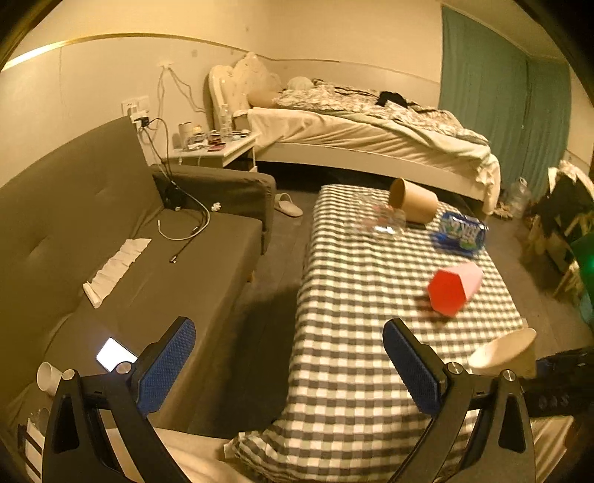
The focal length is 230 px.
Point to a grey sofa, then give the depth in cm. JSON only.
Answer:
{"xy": [179, 288], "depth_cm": 56.5}

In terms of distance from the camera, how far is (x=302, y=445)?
0.516 feet

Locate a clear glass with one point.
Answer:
(378, 219)

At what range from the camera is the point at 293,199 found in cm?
153.4

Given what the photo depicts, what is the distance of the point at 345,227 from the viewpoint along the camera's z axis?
41.3cm

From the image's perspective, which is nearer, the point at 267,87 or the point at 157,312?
the point at 157,312

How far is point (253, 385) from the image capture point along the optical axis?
0.668 metres

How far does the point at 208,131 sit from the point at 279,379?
151.8 cm

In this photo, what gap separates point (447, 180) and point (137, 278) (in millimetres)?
1755

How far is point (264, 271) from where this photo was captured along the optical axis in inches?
41.20

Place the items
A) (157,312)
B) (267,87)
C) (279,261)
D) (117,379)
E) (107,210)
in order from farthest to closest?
(267,87) → (279,261) → (107,210) → (157,312) → (117,379)

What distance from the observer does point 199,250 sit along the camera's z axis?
676mm

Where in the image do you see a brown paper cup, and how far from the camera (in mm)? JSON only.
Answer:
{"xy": [414, 202], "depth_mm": 384}

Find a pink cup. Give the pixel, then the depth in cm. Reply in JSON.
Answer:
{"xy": [454, 288], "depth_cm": 23.7}

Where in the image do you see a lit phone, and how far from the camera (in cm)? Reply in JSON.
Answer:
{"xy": [114, 354], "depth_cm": 37.8}

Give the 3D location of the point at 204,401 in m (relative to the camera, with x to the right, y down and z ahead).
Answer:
(-0.279, 0.483, 0.601)

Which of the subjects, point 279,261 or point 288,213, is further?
point 288,213

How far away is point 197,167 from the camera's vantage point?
2.763 ft

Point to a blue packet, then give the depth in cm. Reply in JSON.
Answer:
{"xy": [460, 232], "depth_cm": 33.8}

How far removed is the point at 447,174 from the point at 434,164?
122 millimetres

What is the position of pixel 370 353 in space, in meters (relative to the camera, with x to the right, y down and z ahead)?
(0.093, 0.113, 0.231)

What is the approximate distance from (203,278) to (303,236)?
744 millimetres

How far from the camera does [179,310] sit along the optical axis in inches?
20.24
